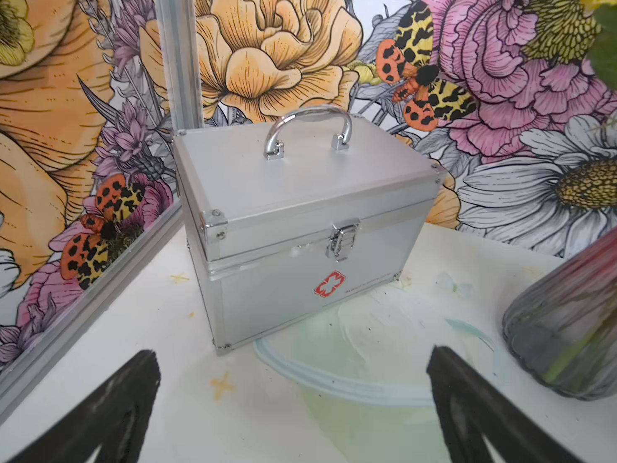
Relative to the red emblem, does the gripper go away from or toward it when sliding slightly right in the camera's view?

Toward

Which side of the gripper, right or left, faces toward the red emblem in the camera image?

Right

